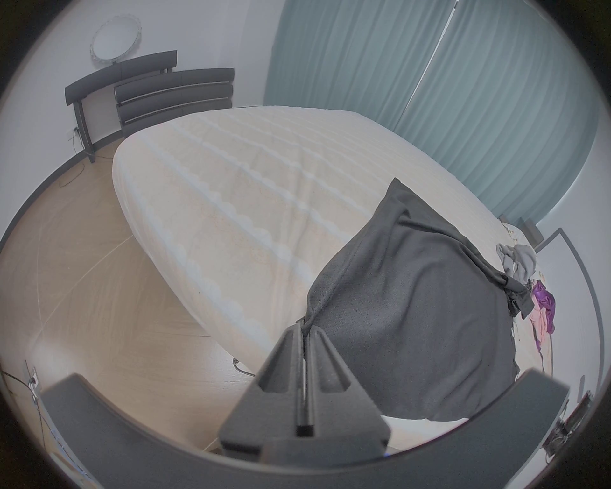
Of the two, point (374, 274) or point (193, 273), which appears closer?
point (193, 273)

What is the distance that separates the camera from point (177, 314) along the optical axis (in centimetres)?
42.6

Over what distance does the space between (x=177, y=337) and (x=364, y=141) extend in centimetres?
90.5

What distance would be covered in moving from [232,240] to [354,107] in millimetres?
1778

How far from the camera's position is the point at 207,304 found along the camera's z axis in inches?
5.37

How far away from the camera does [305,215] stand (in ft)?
0.696

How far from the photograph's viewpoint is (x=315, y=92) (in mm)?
1329

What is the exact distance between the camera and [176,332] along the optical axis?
0.397 meters

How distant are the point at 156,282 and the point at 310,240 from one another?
1.994 ft

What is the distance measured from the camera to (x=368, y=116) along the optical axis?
1.234m

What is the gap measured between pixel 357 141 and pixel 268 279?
54.1 centimetres

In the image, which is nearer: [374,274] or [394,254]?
[374,274]

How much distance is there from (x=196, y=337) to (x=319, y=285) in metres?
0.502

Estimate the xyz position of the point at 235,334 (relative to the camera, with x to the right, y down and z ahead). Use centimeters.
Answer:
(-6.2, 8.0, 12.9)

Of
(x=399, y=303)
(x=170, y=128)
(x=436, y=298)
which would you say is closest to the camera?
(x=399, y=303)

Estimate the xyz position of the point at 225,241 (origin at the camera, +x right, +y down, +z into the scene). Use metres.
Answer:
(-0.083, -0.003, 0.162)

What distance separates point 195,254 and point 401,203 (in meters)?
0.318

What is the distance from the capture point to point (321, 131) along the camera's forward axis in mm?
442

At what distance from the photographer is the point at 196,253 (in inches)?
5.86

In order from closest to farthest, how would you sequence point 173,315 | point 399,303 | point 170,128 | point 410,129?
point 399,303 < point 170,128 < point 173,315 < point 410,129

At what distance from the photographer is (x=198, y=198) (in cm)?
18.3

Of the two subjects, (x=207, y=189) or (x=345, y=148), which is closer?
(x=207, y=189)

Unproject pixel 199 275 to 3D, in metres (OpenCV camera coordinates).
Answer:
(-0.102, 0.030, 0.142)
